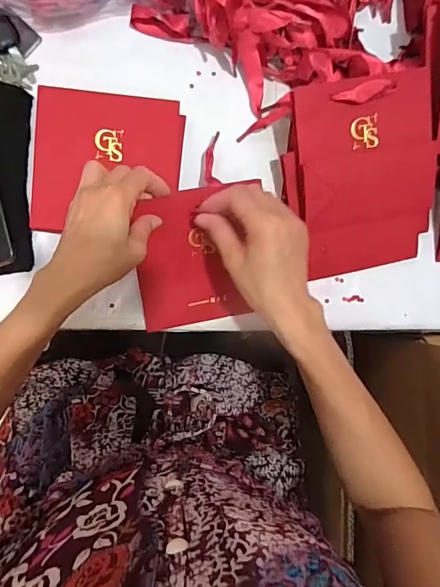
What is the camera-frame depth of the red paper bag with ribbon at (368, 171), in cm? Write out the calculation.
Opposite edges: (358, 78), (358, 271)
Physical size across the line of sight ≈ 20.3 cm
Apparent size = 271 - 78 = 193 px
Focal length ≈ 420 px
Distance = focal length · physical size / apparent size = 420 · 20.3 / 193 = 44.2 cm
